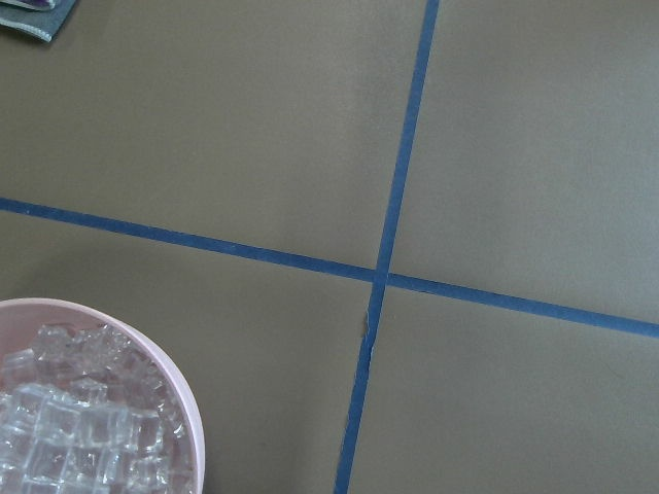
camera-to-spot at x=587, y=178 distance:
376mm
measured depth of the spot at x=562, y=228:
371mm
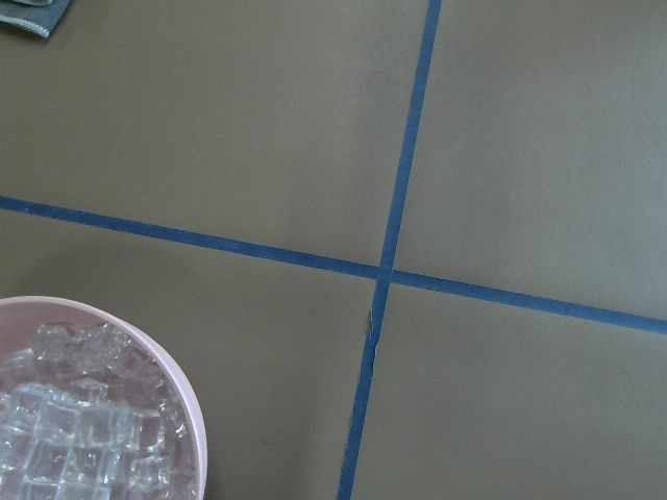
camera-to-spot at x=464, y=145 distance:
381mm
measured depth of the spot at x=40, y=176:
389mm
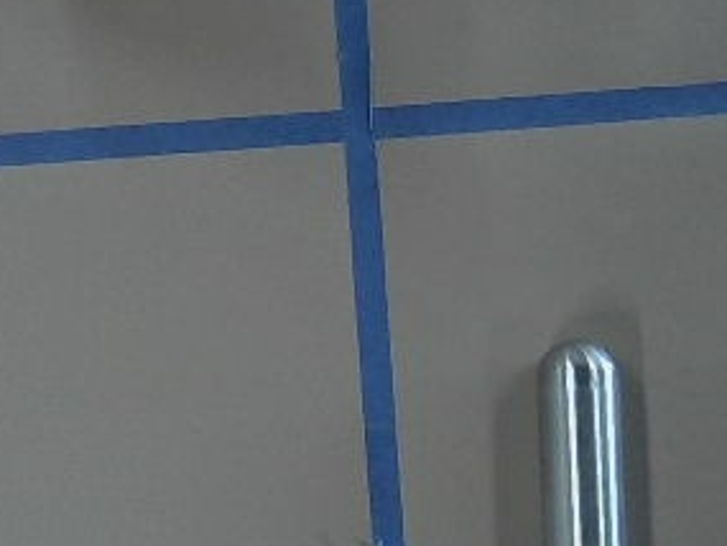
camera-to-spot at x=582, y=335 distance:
370mm
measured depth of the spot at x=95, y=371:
364mm
